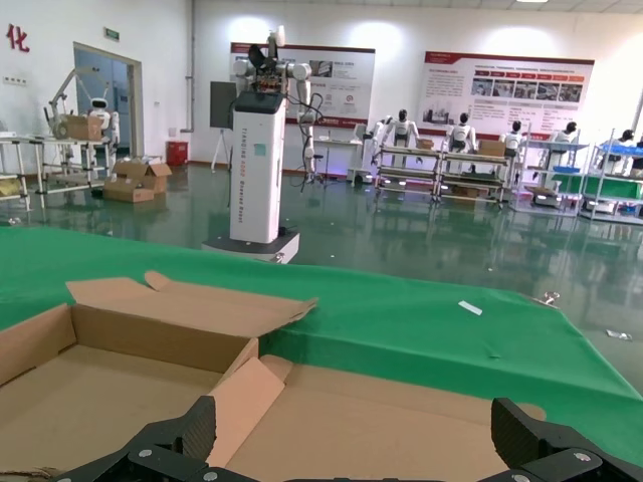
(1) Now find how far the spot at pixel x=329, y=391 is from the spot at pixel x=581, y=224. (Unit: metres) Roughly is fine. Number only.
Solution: 5.91
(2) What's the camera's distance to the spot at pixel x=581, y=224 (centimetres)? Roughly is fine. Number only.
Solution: 523
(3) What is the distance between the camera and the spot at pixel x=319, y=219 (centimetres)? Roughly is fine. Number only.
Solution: 447
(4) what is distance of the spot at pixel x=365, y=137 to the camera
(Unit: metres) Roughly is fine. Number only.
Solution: 6.34
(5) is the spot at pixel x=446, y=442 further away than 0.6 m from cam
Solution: nope
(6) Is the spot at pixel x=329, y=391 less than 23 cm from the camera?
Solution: nope
